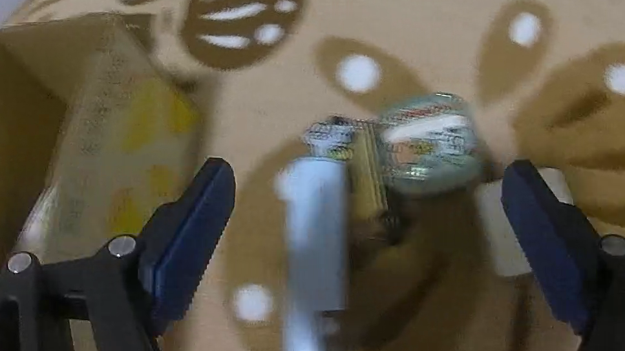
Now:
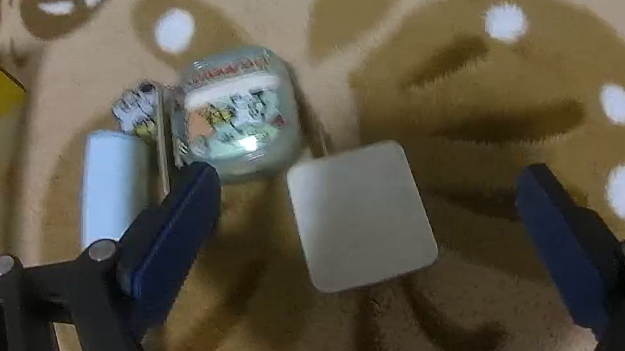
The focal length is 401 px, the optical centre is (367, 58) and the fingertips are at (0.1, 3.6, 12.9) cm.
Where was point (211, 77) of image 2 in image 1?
[411, 116]
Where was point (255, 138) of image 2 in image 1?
[454, 164]
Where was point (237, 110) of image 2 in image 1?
[439, 143]
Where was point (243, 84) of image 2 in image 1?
[439, 122]
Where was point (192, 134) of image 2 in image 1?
[399, 161]
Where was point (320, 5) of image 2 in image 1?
[482, 60]
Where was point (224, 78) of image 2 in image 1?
[423, 117]
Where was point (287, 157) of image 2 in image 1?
[474, 178]
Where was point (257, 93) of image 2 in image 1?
[453, 130]
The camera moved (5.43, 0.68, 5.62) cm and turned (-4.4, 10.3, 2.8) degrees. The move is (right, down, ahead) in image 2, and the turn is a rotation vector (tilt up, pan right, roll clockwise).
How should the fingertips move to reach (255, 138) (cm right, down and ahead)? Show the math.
Match in image 1: (454, 164)
Lens distortion: too large to triangulate
Estimated depth ≈ 15.1 cm
Right of the camera ≈ -4.4 cm
Down from the camera ≈ 3.2 cm
Offset = (right, down, depth) - fingertips = (-4.4, 3.2, 15.1) - (0.1, 3.6, 12.9) = (-4.5, -0.4, 2.2) cm
Would the fingertips close on that exact spot? no
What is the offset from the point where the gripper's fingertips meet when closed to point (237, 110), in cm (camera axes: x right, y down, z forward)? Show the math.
Match in image 1: (439, 143)
Lens distortion: small
Corrected for the turn = (439, 143) rotated by (4.4, -10.3, -2.8) degrees = (369, 108)
Disparity in x = 369 - 237 = 132 px
Pixels from centre = 369 - 367 = 2 px
Depth = (focal length · move right - pixels from centre · move ahead) / disparity = (401 · 5.43 - 2 · 5.62) / 132 = (2177.43 - 11.24) / 132 = 2166.19 / 132 = 16.4 cm
Right of the camera ≈ -5.5 cm
Down from the camera ≈ 2.2 cm
Offset = (right, down, depth) - fingertips = (-5.5, 2.2, 16.4) - (0.1, 3.6, 12.9) = (-5.6, -1.4, 3.5) cm
Would the fingertips close on that exact spot? no
